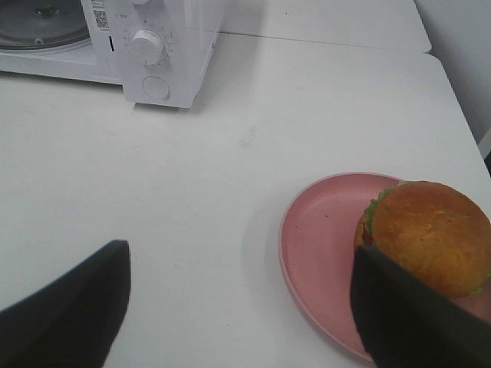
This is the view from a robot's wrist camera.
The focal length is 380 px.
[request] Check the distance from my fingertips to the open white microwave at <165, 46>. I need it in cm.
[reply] Approximately 39.6 cm.
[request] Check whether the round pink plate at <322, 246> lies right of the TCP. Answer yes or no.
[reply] yes
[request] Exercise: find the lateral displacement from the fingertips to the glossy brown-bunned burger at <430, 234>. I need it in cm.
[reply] Approximately 14.7 cm to the right.
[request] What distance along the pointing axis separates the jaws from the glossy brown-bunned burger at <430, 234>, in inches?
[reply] Around 6.2 in forward.
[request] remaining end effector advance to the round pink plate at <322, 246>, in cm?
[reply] 23.7 cm more.
